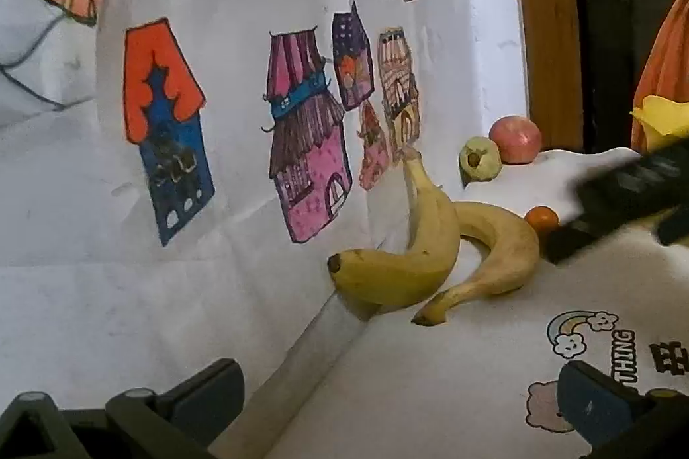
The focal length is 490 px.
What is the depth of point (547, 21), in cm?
58.5
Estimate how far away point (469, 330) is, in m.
0.302
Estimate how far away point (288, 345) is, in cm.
23.0
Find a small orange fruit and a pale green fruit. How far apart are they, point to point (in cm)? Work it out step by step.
Small orange fruit: pixel (537, 220), depth ≈ 38.8 cm
Pale green fruit: pixel (479, 157), depth ≈ 54.4 cm
Gap across the image ≈ 8.1 cm
Depth gap = 54.4 − 38.8 = 15.6 cm
Straight-line distance = √(gap across the image² + depth gap²) = √(8.1² + 15.6²) = 17.6 cm
